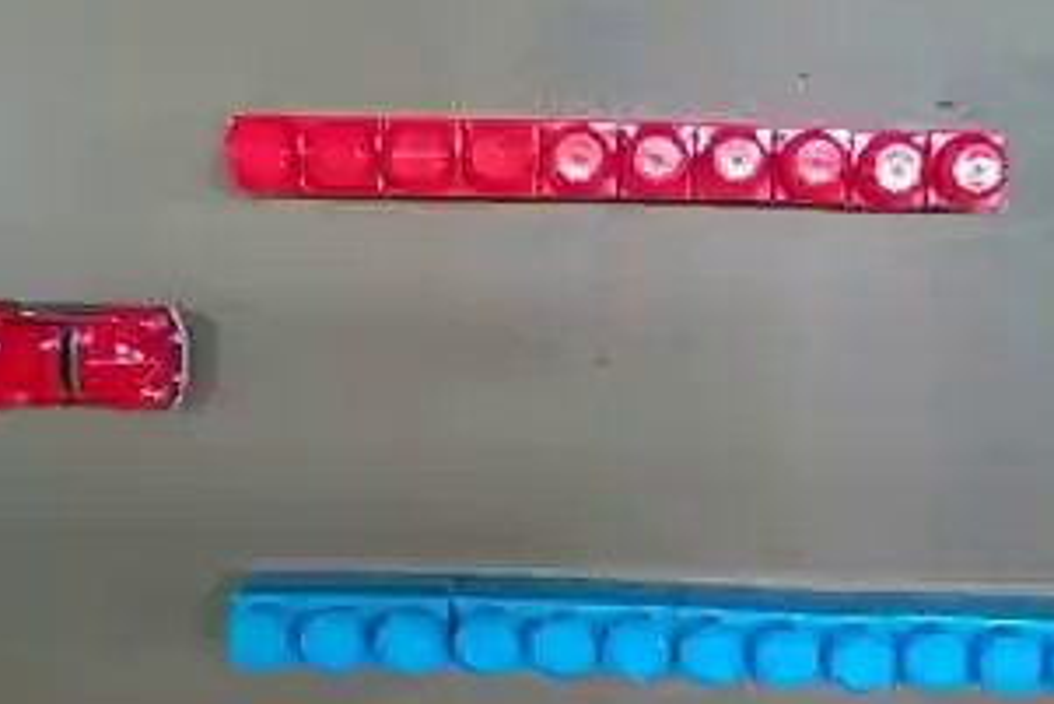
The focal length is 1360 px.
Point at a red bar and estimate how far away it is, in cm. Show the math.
Location: (891, 173)
Edge pixels: (225, 153), (1006, 173)
Apparent span = sqrt((1006 - 225)^2 + (173 - 153)^2) = 781 px
True span: about 30.8 cm
Depth = focal length * true span / apparent span = 1360 * 30.8 / 781 = 53.6 cm
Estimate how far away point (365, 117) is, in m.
0.58
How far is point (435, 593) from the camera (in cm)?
59.6
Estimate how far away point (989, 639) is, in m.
0.58
